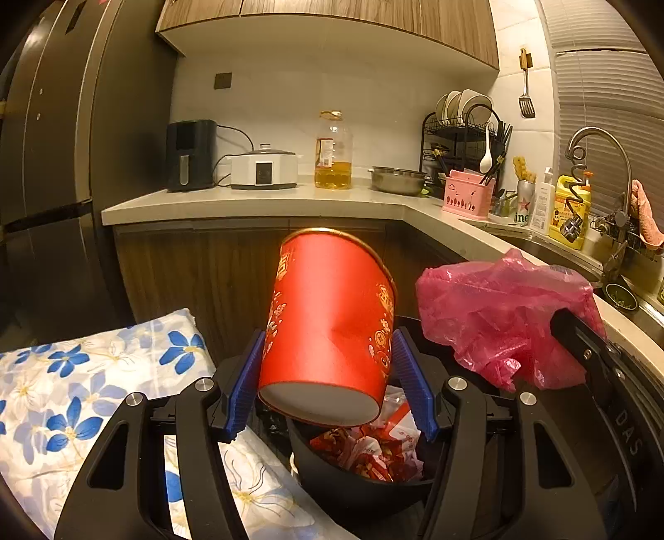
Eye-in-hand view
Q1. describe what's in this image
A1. A gripper with blue-padded fingers holds a tilted red and gold paper container above a black bin of crumpled wrappers in a kitchen, with a pink plastic bag to the right and a floral cloth to the left.

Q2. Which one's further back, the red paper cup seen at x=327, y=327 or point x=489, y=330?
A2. point x=489, y=330

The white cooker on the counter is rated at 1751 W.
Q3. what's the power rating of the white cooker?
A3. The white cooker is rated at 1751 W.

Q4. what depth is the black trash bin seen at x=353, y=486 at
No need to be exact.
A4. 5 inches

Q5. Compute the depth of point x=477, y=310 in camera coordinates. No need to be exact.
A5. 5 inches

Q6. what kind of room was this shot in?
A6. a home kitchen

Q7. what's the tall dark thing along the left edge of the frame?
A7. It's a dark metallic refrigerator.

